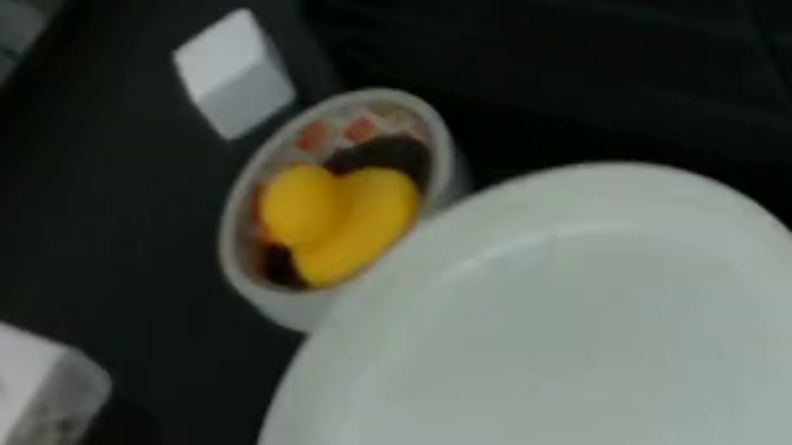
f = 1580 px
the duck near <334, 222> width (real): 4.4 cm
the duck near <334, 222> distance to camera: 52.7 cm
